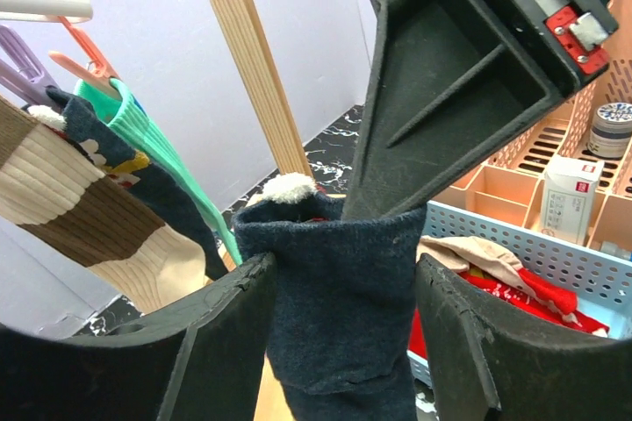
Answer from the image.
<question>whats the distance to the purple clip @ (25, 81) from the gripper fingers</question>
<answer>Around 23.5 centimetres.</answer>
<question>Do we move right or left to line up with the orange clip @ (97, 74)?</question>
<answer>Left.</answer>
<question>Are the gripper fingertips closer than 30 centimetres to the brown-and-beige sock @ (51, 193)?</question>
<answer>Yes.</answer>
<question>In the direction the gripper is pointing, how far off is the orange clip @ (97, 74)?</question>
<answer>Around 18.8 centimetres.</answer>
